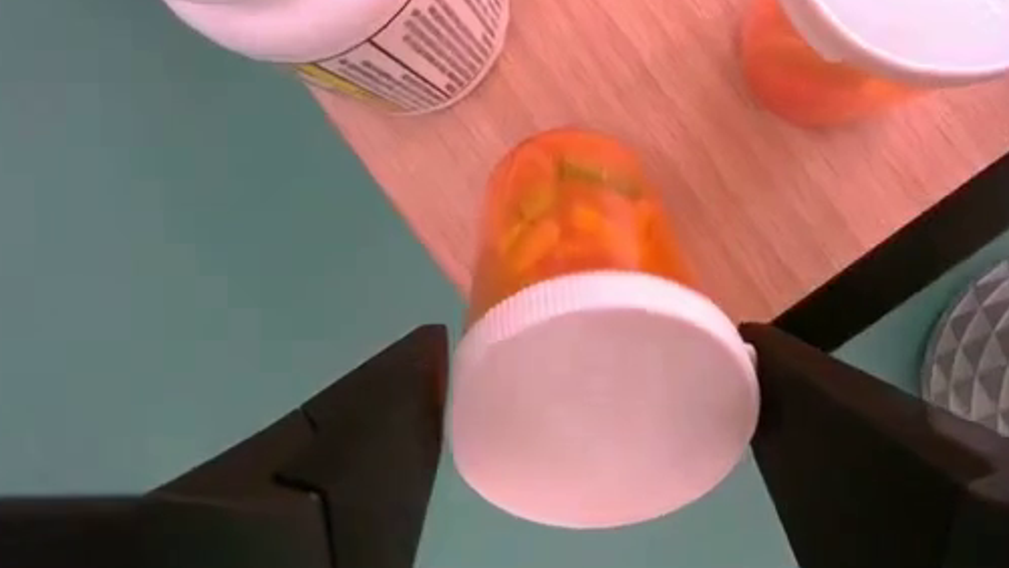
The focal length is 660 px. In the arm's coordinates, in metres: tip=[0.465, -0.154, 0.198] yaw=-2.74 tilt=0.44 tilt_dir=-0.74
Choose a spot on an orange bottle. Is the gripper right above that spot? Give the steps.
Orange bottle: pixel (581, 242)
Going straight down, the gripper lands at: (609, 363)
Gap right in the picture: about -0.004 m
Gap up in the picture: about 0.020 m
Picture right, in the arm's axes = (cos(yaw), sin(yaw)) = (cos(-2.74), sin(-2.74)) = (-0.920, -0.391)
Picture up, in the arm's axes = (-sin(yaw), cos(yaw)) = (0.391, -0.920)
Move = gap right * picture right + gap up * picture up = -0.004 * (-0.920, -0.391) + 0.020 * (0.391, -0.920) = (0.011, -0.017) m
Goal = tip + move = (0.465, -0.154) + (0.011, -0.017) = (0.476, -0.171) m
Distance to move = sqrt(0.011^2 + (-0.017)^2) = 0.02025 m
Lined up (within 0.02 m)? 0.02025 >= 0.02, so no
